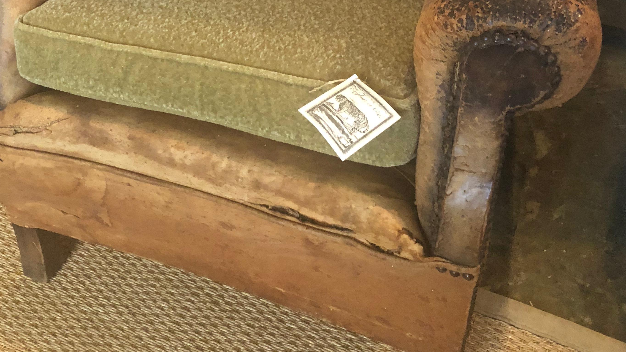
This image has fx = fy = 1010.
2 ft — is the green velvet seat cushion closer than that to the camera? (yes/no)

No.

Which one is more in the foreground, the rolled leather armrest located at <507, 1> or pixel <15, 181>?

The rolled leather armrest located at <507, 1>.

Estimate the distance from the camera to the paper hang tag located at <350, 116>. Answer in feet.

About 4.1 ft.

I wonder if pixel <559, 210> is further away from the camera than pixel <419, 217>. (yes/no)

Yes.

